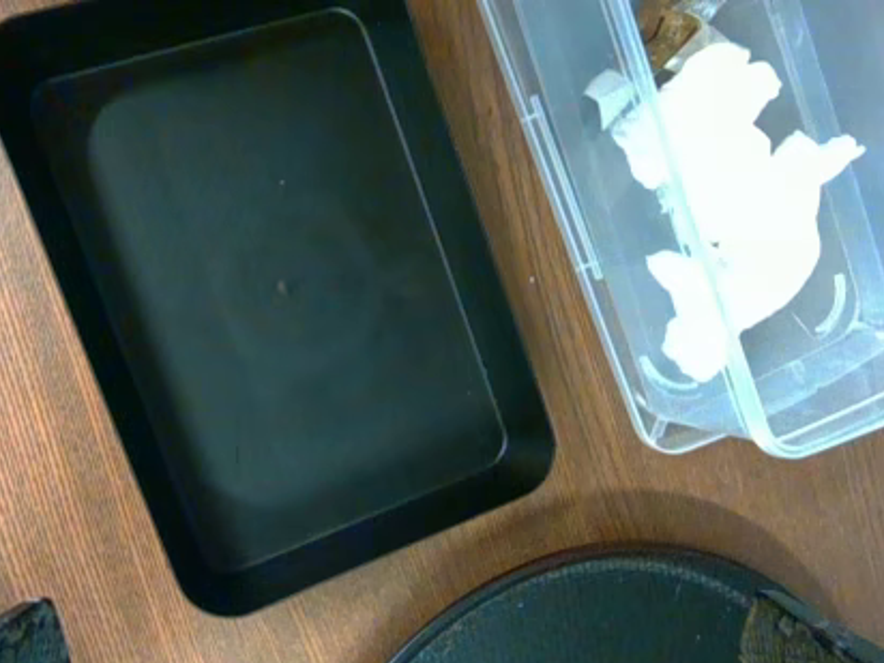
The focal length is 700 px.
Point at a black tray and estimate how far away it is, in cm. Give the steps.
Pixel: (224, 127)
Edges: (81, 334), (464, 182)
Apparent span = sqrt((464 - 81)^2 + (334 - 182)^2) = 412 px
True span ≈ 19.7 cm
Depth = focal length * true span / apparent span = 700 * 19.7 / 412 = 33.5 cm
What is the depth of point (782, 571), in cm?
42.4
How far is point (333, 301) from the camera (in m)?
0.35
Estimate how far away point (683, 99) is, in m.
0.37
